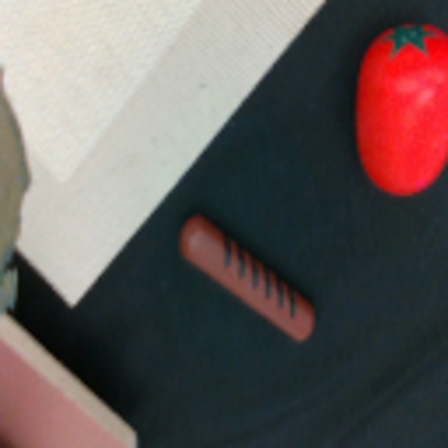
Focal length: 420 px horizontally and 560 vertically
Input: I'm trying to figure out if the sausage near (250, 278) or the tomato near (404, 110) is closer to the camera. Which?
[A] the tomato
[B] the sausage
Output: [A]
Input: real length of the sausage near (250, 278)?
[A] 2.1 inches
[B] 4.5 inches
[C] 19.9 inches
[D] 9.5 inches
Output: [B]
